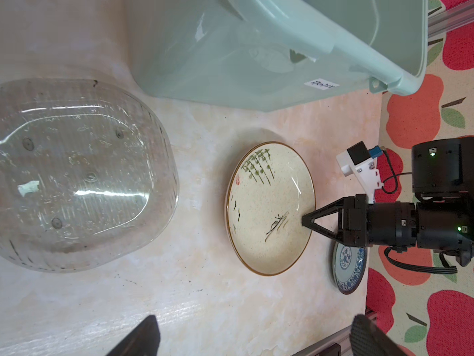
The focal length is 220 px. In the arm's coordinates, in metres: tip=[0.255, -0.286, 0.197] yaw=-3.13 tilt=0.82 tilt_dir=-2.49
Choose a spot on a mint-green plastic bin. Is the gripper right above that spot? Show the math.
Mint-green plastic bin: at (259, 55)
Where the gripper would land: (138, 246)
Error right in the image ≈ 0.042 m
Error up in the image ≈ 0.141 m
Image right, in the arm's axes = (cos(yaw), sin(yaw)) = (cos(-3.13), sin(-3.13)) = (-1.000, -0.012)
Image up, in the arm's axes = (-sin(yaw), cos(yaw)) = (0.012, -1.000)
Move = error right * image right + error up * image up = 0.042 * (-1.000, -0.012) + 0.141 * (0.012, -1.000) = (-0.040, -0.142) m
Goal = tip + move = (0.255, -0.286) + (-0.040, -0.142) = (0.215, -0.428) m
Length of the move = sqrt((-0.040)^2 + (-0.142)^2) = 0.148 m
Lined up (within 0.02 m)? 0.148 >= 0.02, so no
